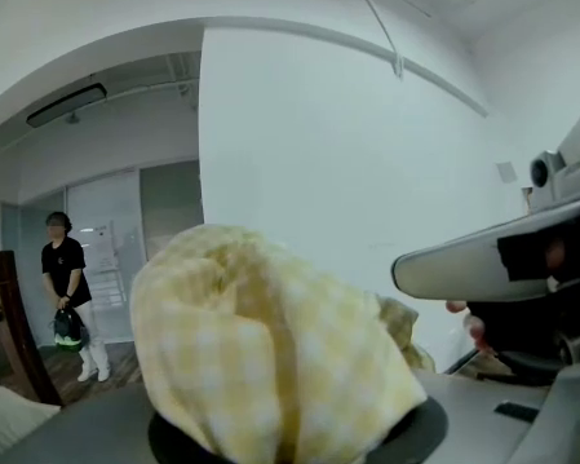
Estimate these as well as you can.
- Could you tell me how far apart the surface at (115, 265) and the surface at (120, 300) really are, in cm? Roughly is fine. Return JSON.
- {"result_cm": 48}
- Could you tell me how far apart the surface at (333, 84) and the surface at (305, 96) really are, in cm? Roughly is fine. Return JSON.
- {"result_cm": 17}
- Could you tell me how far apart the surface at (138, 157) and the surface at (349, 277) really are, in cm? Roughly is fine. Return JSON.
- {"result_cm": 296}
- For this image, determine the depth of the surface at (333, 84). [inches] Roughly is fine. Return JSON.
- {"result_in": 31}
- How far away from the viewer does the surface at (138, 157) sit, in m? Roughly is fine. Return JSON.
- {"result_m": 2.23}
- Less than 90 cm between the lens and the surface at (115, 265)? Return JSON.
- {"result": false}
